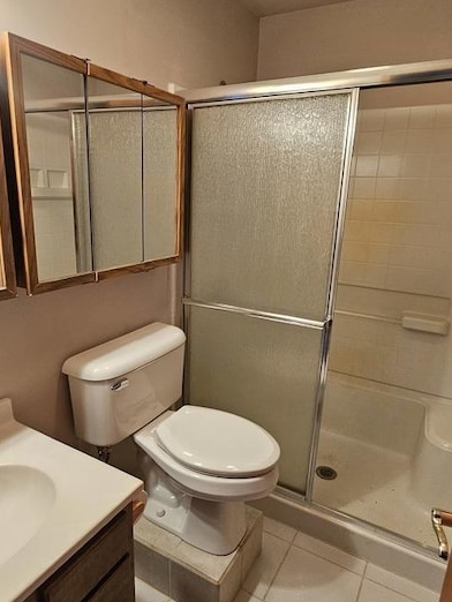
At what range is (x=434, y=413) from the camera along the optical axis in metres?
2.11

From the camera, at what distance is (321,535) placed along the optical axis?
178 centimetres

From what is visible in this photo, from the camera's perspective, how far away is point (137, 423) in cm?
152

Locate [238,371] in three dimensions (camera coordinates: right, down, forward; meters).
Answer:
(0.05, 0.34, 1.90)

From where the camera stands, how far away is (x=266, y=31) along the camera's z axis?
2218 mm

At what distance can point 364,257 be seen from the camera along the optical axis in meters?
2.33

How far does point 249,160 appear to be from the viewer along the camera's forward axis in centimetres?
163

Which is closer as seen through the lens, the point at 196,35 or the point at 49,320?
the point at 49,320

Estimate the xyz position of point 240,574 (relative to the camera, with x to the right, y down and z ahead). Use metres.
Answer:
(0.05, 1.04, 1.51)

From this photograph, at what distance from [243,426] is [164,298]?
67 centimetres

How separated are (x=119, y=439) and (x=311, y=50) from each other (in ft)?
6.89

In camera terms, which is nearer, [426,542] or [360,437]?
[426,542]

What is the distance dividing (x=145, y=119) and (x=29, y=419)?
114 centimetres

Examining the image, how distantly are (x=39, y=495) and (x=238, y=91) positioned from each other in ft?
4.93

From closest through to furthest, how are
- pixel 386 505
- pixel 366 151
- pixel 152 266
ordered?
pixel 152 266
pixel 386 505
pixel 366 151

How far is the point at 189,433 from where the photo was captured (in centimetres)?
152

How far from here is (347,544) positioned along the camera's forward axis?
5.65 ft

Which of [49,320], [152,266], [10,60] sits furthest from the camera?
[152,266]

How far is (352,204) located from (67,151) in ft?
5.35

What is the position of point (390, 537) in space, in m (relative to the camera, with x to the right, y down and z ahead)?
(0.68, 0.98, 1.66)

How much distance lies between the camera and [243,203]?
1.68 m

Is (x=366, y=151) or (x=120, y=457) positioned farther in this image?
(x=366, y=151)

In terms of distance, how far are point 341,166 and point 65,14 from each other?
1.00 metres
